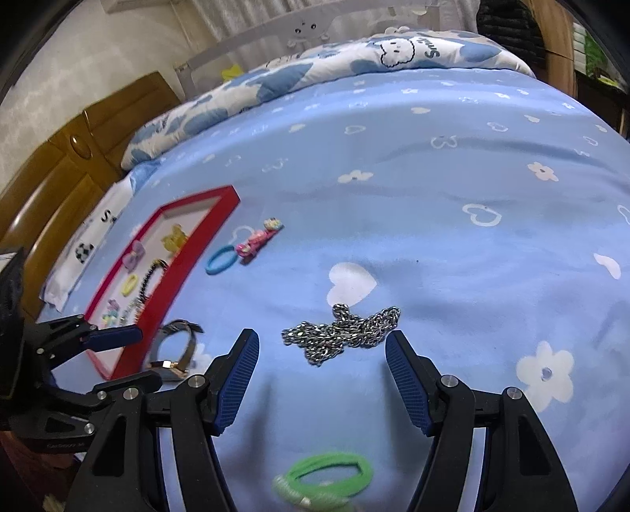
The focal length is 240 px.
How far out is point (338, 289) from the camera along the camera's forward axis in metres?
0.18

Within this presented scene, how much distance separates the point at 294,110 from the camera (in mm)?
533

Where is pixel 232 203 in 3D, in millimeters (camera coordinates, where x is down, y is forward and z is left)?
(-89, 302, 116)

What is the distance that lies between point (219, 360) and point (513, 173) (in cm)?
31.4

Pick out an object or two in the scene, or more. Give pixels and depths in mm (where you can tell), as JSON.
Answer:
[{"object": "tangled necklace", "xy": [343, 335]}, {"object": "blue flower-print bedsheet", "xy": [433, 221], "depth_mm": 188}]

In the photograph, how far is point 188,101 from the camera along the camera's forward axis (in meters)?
0.94

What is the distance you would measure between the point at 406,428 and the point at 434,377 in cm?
5.1

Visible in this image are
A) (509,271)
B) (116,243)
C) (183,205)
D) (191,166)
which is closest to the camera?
(509,271)

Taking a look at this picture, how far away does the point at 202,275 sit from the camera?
0.778 ft

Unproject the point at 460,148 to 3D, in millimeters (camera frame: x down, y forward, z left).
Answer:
(-155, 242, -179)

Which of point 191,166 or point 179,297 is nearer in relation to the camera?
point 179,297

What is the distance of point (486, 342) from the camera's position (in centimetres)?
11.2

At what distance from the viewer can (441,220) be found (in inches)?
7.31

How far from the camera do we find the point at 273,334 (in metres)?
0.17

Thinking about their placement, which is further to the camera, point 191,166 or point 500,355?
point 191,166

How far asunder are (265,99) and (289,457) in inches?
39.30

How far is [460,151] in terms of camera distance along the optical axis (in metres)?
0.24

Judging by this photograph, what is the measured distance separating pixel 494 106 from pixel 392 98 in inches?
8.94
